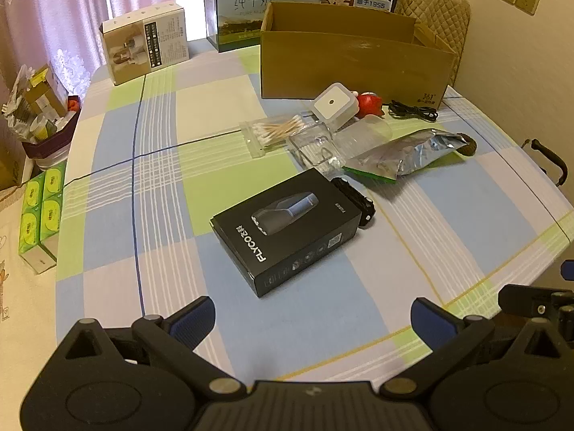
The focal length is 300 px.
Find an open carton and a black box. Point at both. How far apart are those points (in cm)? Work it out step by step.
Open carton: at (354, 64), depth ≈ 43.5 cm
Black box: at (290, 229), depth ≈ 27.8 cm
Gap across the image ≈ 28.1 cm
Depth gap = 43.5 - 27.8 = 15.7 cm
Straight-line distance = √(gap across the image² + depth gap²) = √(28.1² + 15.7²) = 32.2 cm
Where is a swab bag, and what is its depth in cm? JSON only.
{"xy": [273, 130], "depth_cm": 40.9}
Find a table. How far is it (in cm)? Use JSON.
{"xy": [120, 172], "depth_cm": 36.3}
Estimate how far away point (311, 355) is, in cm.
25.4
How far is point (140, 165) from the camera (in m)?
0.374
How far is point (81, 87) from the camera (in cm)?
111.6
